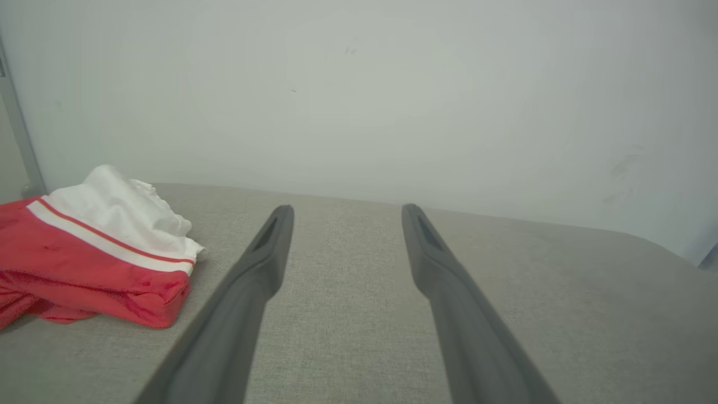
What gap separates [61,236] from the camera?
8.50 inches

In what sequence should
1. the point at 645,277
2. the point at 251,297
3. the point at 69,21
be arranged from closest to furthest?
the point at 251,297 → the point at 645,277 → the point at 69,21

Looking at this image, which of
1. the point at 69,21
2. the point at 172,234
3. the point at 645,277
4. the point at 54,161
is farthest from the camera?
the point at 54,161

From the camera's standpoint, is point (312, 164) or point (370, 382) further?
point (312, 164)

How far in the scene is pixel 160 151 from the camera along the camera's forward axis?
606mm

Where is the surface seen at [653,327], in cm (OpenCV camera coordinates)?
(34.8, 15.9, 29.7)

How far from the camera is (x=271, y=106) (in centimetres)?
57.8

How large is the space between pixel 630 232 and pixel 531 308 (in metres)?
0.770

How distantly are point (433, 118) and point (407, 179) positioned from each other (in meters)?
0.151

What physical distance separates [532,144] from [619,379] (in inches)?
20.76

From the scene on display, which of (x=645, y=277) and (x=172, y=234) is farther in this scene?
(x=645, y=277)

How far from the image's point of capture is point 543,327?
0.276m

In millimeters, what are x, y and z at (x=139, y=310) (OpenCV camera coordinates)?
(-180, 97, 218)

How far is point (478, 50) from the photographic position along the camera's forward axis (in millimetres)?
550

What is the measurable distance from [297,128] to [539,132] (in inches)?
22.04

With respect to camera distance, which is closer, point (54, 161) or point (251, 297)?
point (251, 297)

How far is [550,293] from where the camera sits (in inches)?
12.83

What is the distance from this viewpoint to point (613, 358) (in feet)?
0.834

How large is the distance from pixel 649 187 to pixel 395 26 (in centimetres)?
80.9

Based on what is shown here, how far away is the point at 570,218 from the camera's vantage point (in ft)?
2.406

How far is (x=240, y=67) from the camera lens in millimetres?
544

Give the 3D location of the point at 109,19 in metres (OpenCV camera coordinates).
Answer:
(-0.478, -0.335, 0.494)

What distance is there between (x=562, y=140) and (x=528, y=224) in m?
0.285
